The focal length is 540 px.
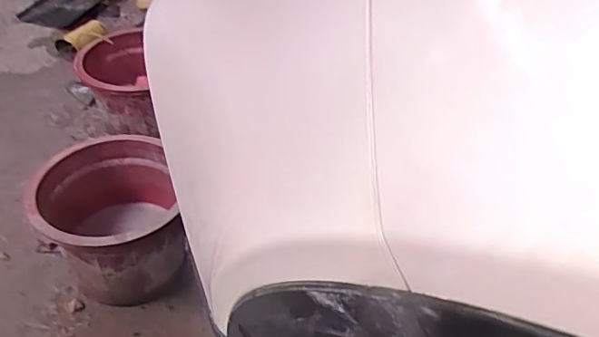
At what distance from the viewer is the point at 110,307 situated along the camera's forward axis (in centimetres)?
93.8

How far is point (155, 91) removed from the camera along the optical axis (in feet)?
1.641

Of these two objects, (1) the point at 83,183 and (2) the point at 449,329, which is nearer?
(2) the point at 449,329

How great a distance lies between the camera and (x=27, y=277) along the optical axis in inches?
37.61

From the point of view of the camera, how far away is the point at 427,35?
34.5 cm

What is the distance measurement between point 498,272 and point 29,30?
1507 mm

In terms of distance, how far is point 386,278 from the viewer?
0.231m

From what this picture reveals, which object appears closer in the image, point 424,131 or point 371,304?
point 371,304

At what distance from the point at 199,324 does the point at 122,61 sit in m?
0.592

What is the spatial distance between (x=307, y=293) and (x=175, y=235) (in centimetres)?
64.9

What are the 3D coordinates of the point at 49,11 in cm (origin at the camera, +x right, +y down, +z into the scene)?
(-71.2, -44.8, 152.3)

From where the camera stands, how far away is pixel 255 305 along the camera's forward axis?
0.362 metres

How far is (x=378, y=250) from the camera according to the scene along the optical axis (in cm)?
22.0

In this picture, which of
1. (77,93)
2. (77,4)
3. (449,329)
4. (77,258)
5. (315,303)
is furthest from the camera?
(77,4)

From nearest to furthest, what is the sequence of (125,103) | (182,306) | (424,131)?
(424,131)
(182,306)
(125,103)

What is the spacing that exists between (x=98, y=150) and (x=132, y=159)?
63 millimetres

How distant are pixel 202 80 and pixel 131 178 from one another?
592mm

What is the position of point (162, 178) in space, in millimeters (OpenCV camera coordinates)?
(-257, 18, 1001)

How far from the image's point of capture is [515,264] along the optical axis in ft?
0.557

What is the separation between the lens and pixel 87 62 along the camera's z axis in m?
1.210

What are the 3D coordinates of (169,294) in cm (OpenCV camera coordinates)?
(-23.9, 23.3, 98.3)

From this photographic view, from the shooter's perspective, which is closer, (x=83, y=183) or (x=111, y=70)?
(x=83, y=183)

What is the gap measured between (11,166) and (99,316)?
41.5cm
